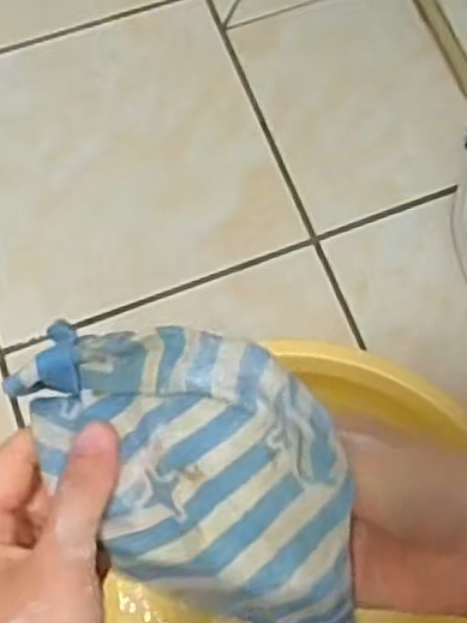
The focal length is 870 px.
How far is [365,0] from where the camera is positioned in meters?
0.928

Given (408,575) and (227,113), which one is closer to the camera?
(408,575)

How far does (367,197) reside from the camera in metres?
0.836

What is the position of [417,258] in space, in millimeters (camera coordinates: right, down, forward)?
(176, -50, 818)

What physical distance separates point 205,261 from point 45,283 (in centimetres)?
15.1

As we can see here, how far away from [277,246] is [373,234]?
9.3cm

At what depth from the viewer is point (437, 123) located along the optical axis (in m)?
0.861

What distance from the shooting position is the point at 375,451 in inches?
12.36

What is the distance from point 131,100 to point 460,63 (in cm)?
34.3

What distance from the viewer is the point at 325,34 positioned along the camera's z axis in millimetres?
915

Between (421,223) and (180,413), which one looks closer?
(180,413)

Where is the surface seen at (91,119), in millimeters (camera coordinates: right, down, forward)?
(-140, -192, 883)

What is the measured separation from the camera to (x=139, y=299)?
0.812 m

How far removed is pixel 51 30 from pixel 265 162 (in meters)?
0.271

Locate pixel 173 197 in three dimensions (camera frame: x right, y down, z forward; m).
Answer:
(-0.057, -0.112, 0.859)

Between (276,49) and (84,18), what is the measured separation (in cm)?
20.5

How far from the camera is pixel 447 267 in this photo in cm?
81.1

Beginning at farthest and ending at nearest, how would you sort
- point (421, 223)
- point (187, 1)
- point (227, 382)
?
point (187, 1), point (421, 223), point (227, 382)

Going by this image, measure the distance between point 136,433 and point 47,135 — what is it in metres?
0.602

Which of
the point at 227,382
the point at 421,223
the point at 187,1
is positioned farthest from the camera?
the point at 187,1

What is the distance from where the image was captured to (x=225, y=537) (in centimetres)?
31.6

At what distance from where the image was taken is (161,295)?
81.5 cm

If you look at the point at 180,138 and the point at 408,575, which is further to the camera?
the point at 180,138
